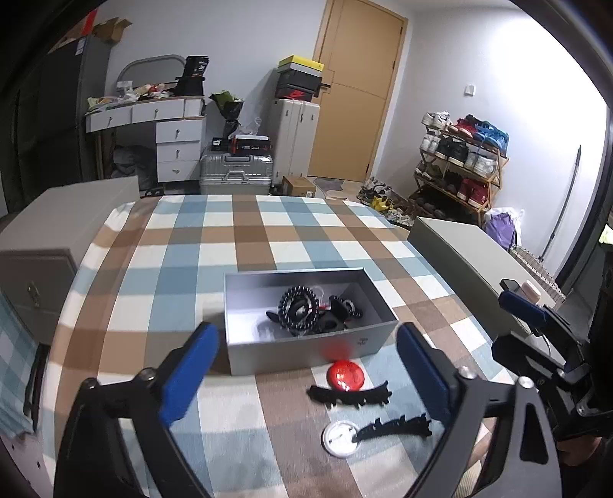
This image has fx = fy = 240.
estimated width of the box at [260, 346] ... 0.11 m
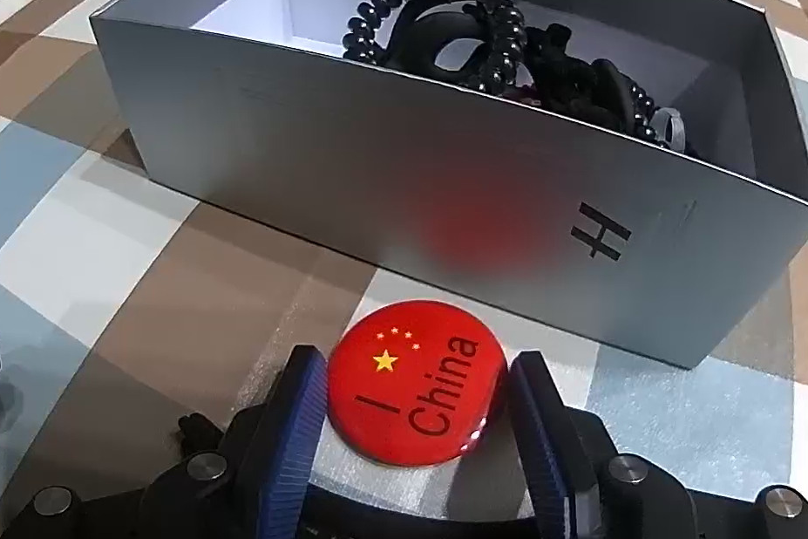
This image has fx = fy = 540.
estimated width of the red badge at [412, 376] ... 0.04 m
